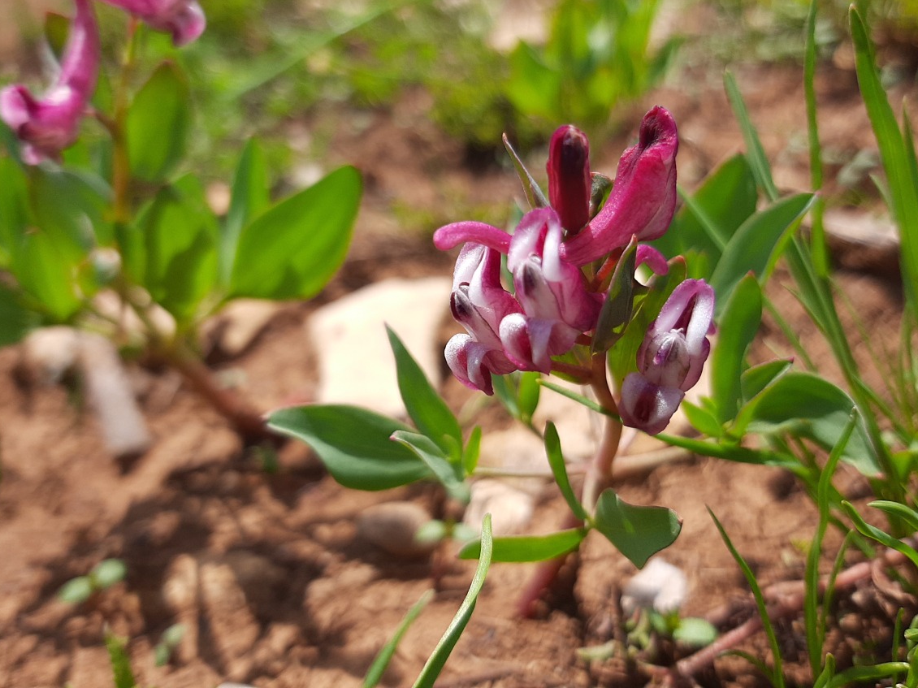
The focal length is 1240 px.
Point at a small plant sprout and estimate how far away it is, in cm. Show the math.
Pixel: (93, 581)
Edge pixels: (60, 599), (125, 565)
Apparent size = √((125 - 60)² + (599 - 565)²) = 73 px
Physical size ≈ 1.0 cm
Depth = focal length · physical size / apparent size = 1240 · 1.0 / 73 = 17.0 cm
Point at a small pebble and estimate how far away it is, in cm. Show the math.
Pixel: (396, 528)
Edge pixels: (359, 514), (436, 543)
Apparent size = √((436 - 359)² + (543 - 514)²) = 82 px
Physical size ≈ 1.2 cm
Depth = focal length · physical size / apparent size = 1240 · 1.2 / 82 = 18.1 cm
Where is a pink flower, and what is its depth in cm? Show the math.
Pixel: (58, 100)
Edge pixels: (24, 162), (91, 2)
Apparent size = √((91 - 24)² + (162 - 2)²) = 173 px
Physical size ≈ 2.3 cm
Depth = focal length · physical size / apparent size = 1240 · 2.3 / 173 = 16.5 cm
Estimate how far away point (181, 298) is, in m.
0.17
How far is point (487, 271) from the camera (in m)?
0.13
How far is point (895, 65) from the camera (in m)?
0.25
